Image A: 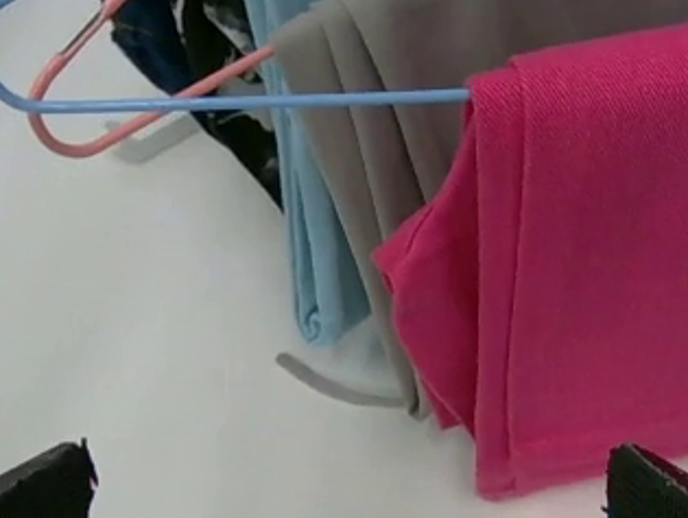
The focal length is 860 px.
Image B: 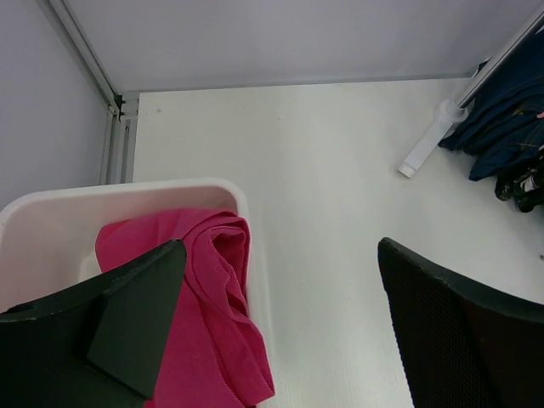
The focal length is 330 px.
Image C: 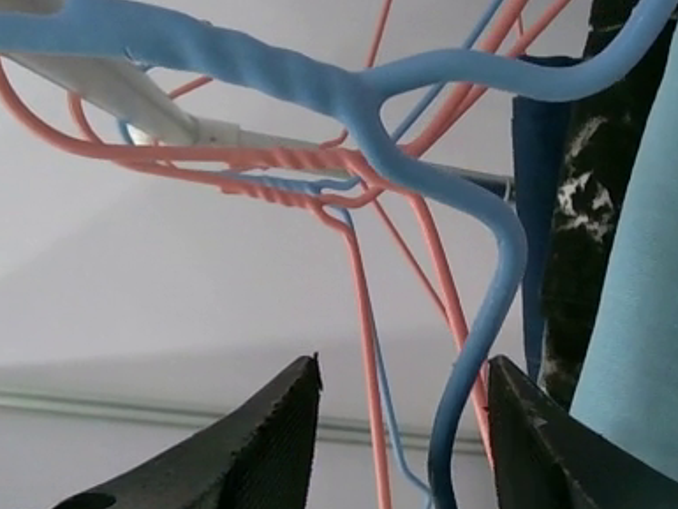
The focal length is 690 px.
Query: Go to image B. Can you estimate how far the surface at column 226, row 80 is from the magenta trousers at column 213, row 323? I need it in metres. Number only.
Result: 0.532
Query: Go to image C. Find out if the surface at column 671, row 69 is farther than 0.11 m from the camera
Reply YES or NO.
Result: YES
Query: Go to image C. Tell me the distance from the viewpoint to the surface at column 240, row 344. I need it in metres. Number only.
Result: 0.913
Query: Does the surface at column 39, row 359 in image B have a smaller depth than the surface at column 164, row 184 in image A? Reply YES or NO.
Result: YES
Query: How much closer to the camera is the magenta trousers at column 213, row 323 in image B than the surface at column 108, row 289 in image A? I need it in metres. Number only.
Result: 0.321
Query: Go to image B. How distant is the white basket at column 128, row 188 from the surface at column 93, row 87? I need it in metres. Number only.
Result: 0.351
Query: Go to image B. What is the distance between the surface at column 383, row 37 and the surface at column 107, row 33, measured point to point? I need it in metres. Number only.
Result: 0.491
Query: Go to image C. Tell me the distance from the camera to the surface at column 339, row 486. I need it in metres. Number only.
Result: 1.029
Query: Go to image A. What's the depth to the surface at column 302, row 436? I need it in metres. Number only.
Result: 0.505
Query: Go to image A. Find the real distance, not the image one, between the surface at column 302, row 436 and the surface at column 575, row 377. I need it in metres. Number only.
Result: 0.197
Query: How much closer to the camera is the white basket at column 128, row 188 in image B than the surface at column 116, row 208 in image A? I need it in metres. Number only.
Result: 0.265
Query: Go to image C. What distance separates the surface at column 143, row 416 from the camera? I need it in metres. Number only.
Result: 1.033
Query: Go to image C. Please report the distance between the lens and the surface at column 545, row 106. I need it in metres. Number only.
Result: 0.400
